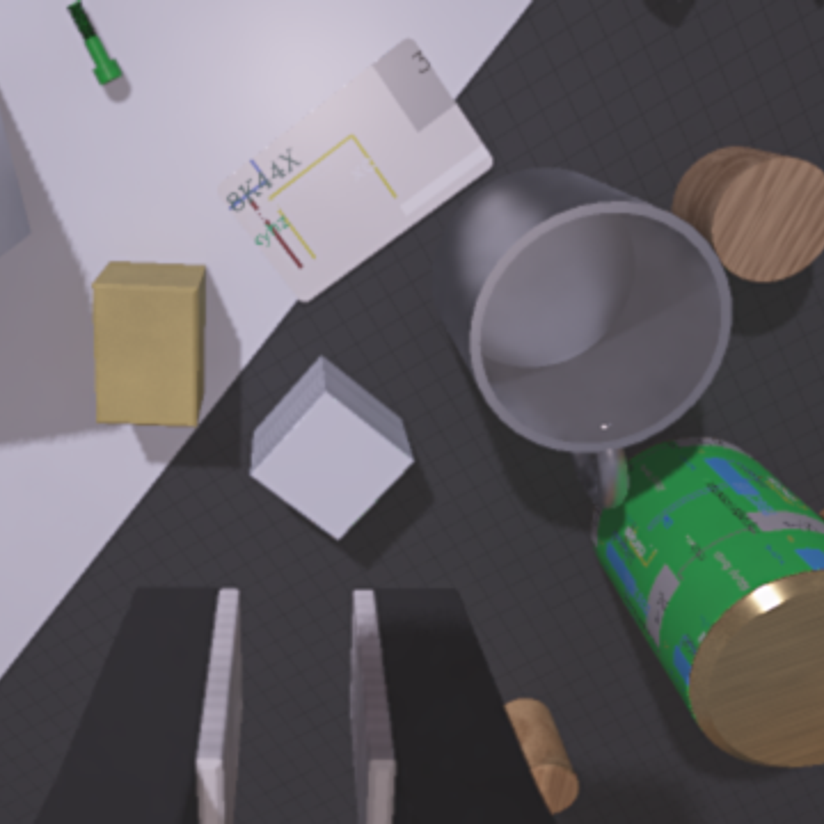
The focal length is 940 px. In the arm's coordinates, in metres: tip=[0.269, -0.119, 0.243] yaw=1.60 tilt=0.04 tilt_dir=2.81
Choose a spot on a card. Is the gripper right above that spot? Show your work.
Card: pixel (355, 170)
Where the gripper would land: (287, 205)
Error right in the picture: about 0.025 m
Error up in the picture: about 0.013 m
Picture right, in the arm's axes = (cos(yaw), sin(yaw)) = (cos(1.60), sin(1.60)) = (-0.029, 1.000)
Picture up, in the arm's axes = (-sin(yaw), cos(yaw)) = (-1.000, -0.029)
Move = error right * picture right + error up * picture up = 0.025 * (-0.029, 1.000) + 0.013 * (-1.000, -0.029) = (-0.014, 0.025) m
Target = tip + move = (0.269, -0.119) + (-0.014, 0.025) = (0.255, -0.094) m
Length of the move = sqrt((-0.014)^2 + 0.025^2) = 0.029 m
Lined up (within 0.02 m)? 0.029 >= 0.02, so no
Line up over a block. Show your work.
Block: pixel (149, 344)
Where the gripper would land: (287, 205)
Error right in the picture: about -0.047 m
Error up in the picture: about -0.041 m
Picture right, in the arm's axes = (cos(yaw), sin(yaw)) = (cos(1.60), sin(1.60)) = (-0.029, 1.000)
Picture up, in the arm's axes = (-sin(yaw), cos(yaw)) = (-1.000, -0.029)
Move = error right * picture right + error up * picture up = -0.047 * (-0.029, 1.000) + (-0.041) * (-1.000, -0.029) = (0.042, -0.046) m
Target = tip + move = (0.269, -0.119) + (0.042, -0.046) = (0.311, -0.165) m
Length of the move = sqrt(0.042^2 + (-0.046)^2) = 0.062 m
Lined up already (within 0.02 m)? 0.062 >= 0.02, so no
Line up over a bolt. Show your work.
Bolt: pixel (94, 46)
Where the gripper would land: (287, 205)
Error right in the picture: about -0.063 m
Error up in the picture: about 0.054 m
Picture right, in the arm's axes = (cos(yaw), sin(yaw)) = (cos(1.60), sin(1.60)) = (-0.029, 1.000)
Picture up, in the arm's axes = (-sin(yaw), cos(yaw)) = (-1.000, -0.029)
Move = error right * picture right + error up * picture up = -0.063 * (-0.029, 1.000) + 0.054 * (-1.000, -0.029) = (-0.052, -0.065) m
Target = tip + move = (0.269, -0.119) + (-0.052, -0.065) = (0.217, -0.184) m
Length of the move = sqrt((-0.052)^2 + (-0.065)^2) = 0.083 m
Lined up already (within 0.02 m)? 0.083 >= 0.02, so no
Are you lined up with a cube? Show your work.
Cube: pixel (330, 449)
Where the gripper would land: (287, 205)
Error right in the picture: about 0.016 m
Error up in the picture: about -0.079 m
Picture right, in the arm's axes = (cos(yaw), sin(yaw)) = (cos(1.60), sin(1.60)) = (-0.029, 1.000)
Picture up, in the arm's axes = (-sin(yaw), cos(yaw)) = (-1.000, -0.029)
Move = error right * picture right + error up * picture up = 0.016 * (-0.029, 1.000) + (-0.079) * (-1.000, -0.029) = (0.079, 0.018) m
Target = tip + move = (0.269, -0.119) + (0.079, 0.018) = (0.348, -0.101) m
Length of the move = sqrt(0.079^2 + 0.018^2) = 0.081 m
Lined up (within 0.02 m)? 0.081 >= 0.02, so no
